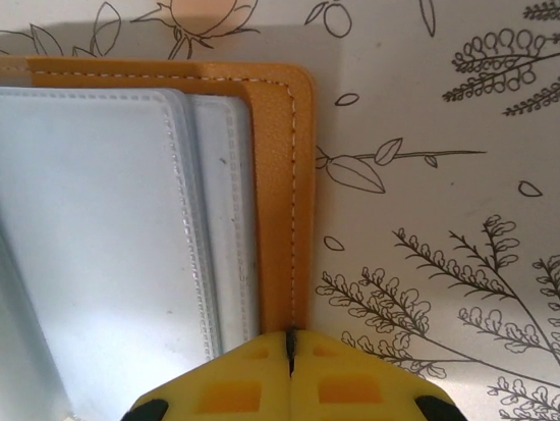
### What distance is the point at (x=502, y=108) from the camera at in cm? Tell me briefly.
6.6 cm.

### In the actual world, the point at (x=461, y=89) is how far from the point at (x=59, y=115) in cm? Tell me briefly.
About 7.4 cm.

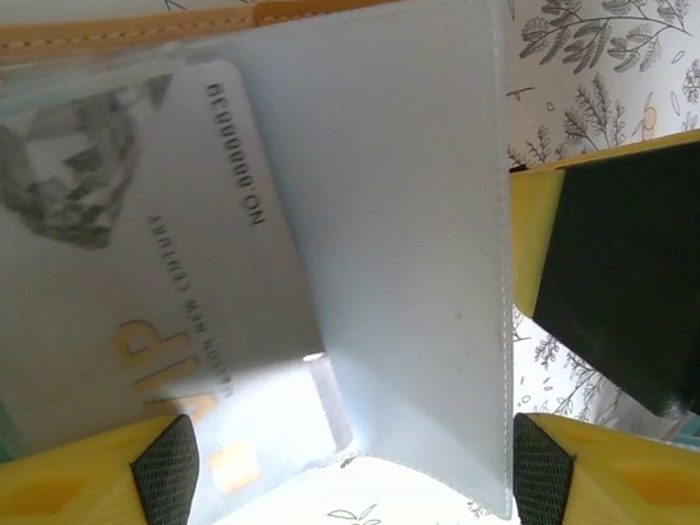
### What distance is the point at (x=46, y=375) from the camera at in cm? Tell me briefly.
8.0 cm.

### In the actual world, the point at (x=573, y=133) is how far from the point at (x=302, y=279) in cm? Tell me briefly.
About 12.1 cm.

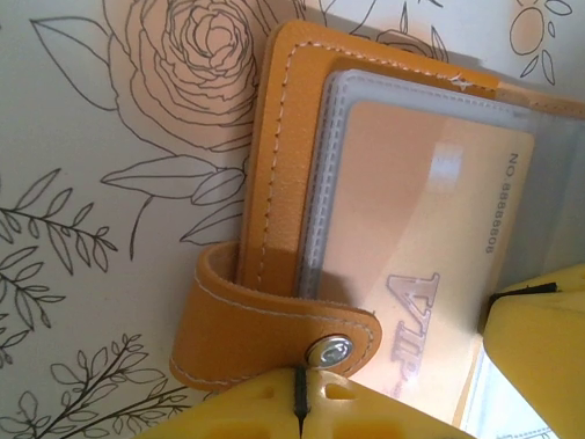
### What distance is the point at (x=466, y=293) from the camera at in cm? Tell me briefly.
11.2 cm.

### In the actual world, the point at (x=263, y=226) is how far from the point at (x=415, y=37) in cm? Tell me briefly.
About 5.3 cm.

